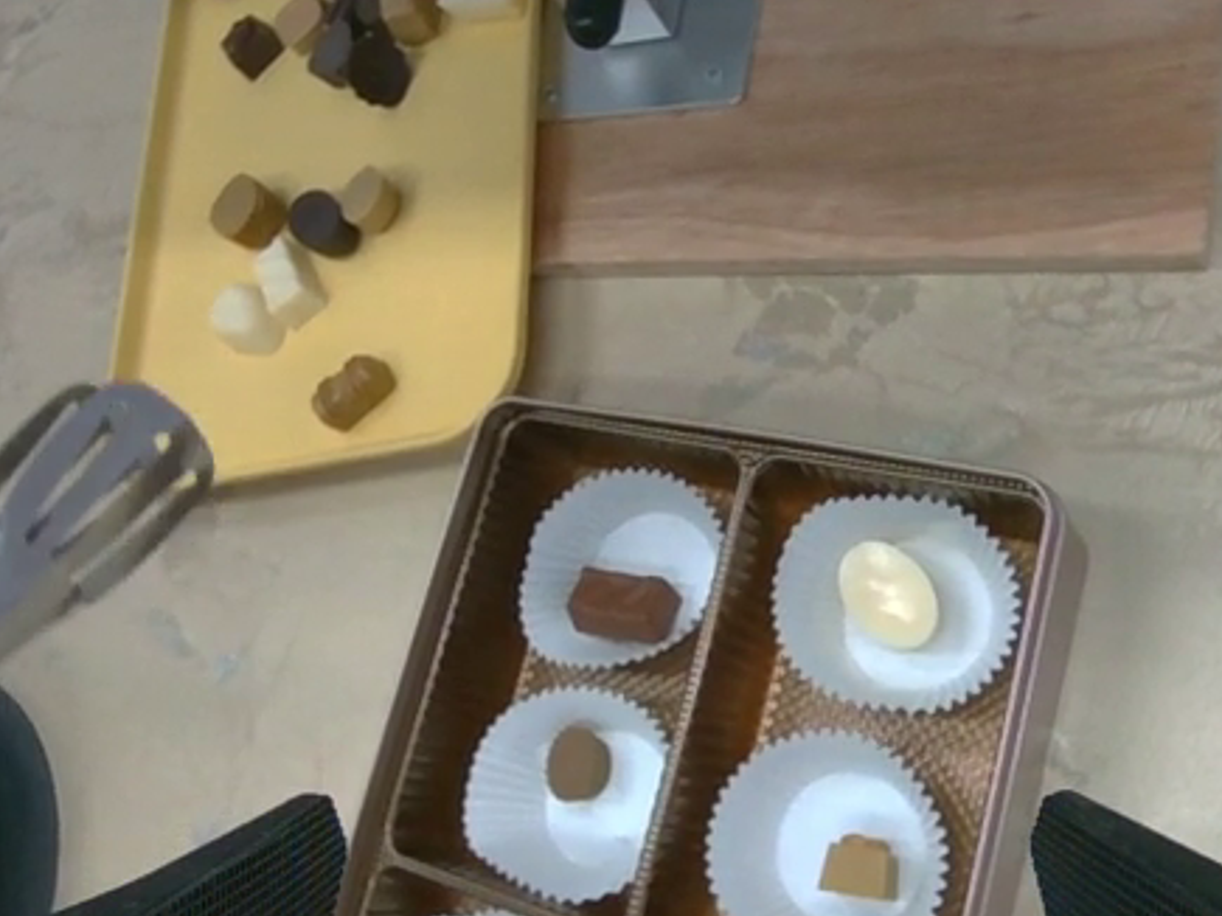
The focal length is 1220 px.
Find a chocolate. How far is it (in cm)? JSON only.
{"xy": [622, 608], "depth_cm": 42.0}
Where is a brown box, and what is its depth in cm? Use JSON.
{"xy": [723, 692], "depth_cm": 38.7}
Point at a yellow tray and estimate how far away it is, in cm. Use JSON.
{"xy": [425, 313], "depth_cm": 49.9}
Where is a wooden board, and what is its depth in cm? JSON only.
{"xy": [979, 119], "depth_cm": 42.5}
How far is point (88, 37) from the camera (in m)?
0.677
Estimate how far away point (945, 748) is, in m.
0.377
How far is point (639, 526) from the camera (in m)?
0.428
